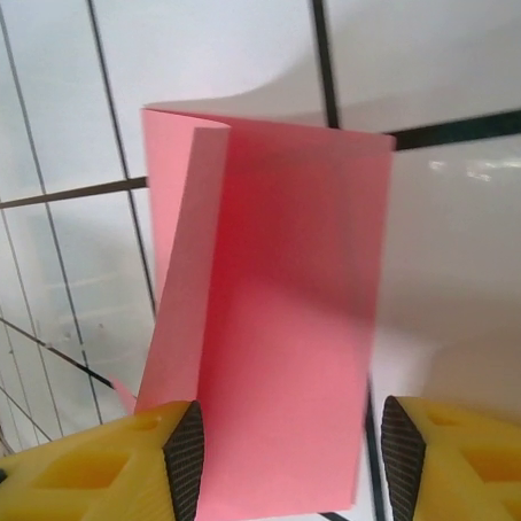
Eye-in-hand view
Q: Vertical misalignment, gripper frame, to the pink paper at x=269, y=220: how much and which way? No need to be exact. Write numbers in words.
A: Three centimetres up.
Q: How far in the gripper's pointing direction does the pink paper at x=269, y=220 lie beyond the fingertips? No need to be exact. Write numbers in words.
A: Three centimetres.
